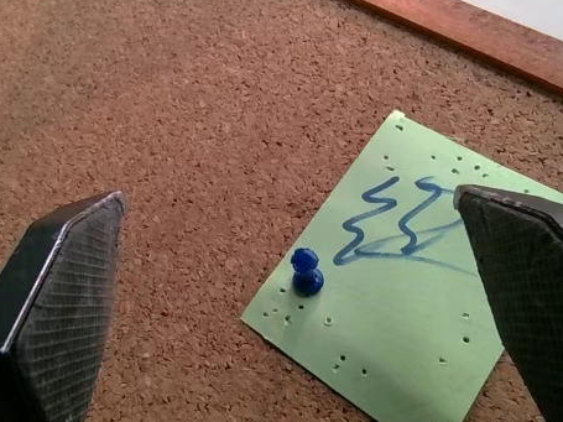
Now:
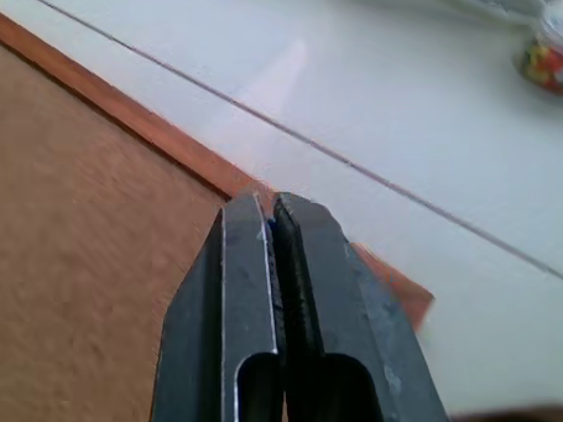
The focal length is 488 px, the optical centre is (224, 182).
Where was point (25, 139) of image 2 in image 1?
[186, 33]
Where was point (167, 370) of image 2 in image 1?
on the gripper
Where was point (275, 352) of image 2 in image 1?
on the gripper
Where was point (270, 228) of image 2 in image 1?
on the gripper
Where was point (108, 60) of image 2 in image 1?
out of view
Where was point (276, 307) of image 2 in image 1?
on the gripper
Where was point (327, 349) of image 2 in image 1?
on the gripper
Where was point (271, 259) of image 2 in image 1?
on the gripper
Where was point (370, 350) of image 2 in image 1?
on the gripper
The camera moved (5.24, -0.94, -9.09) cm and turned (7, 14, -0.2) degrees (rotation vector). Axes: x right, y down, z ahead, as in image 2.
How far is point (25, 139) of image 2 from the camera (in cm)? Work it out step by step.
Match in image 1: (186, 33)
Lens distortion: small
Without the rotation = (186, 33) rotated by (-7, -14, 0.2) degrees = (65, 90)
Shift in y = 90 - 139 = -49 px
Pixels from centre = 90 - 182 = -92 px
Depth = (focal length · move down - pixels from centre · move ahead) / shift = (488 · (-0.94) - (-92) · (-9.09)) / (-49) = (-458.72 - 836.28) / (-49) = -1295 / (-49) = 26.4 cm
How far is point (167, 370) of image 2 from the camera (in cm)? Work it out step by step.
Match in image 1: it moves with the camera, so can't triangulate
Depth ≈ 6.1 cm
